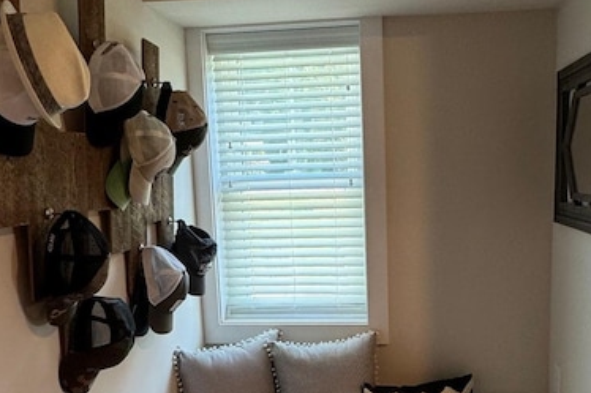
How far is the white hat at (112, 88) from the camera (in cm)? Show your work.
Endpoints: (118, 41), (111, 147)
Physical span ≈ 28.1 cm
Span in pixels = √((118 - 111)² + (147 - 41)²) = 106 px
Focal length ≈ 600 px
Depth = focal length × physical span / span in pixels = 600 × 28.1 / 106 = 159.1 cm
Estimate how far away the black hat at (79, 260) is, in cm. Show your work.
Endpoints: (67, 210), (58, 325)
Physical span ≈ 28.1 cm
Span in pixels = √((67 - 58)² + (325 - 210)²) = 115 px
Depth = focal length × physical span / span in pixels = 600 × 28.1 / 115 = 146.6 cm
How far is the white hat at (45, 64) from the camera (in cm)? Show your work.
Endpoints: (3, 2), (65, 116)
Physical span ≈ 26.4 cm
Span in pixels = √((65 - 3)² + (116 - 2)²) = 130 px
Depth = focal length × physical span / span in pixels = 600 × 26.4 / 130 = 121.8 cm
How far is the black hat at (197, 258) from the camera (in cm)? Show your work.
Endpoints: (209, 233), (189, 294)
Physical span ≈ 23.5 cm
Span in pixels = √((209 - 189)² + (294 - 233)²) = 64 px
Depth = focal length × physical span / span in pixels = 600 × 23.5 / 64 = 220.3 cm
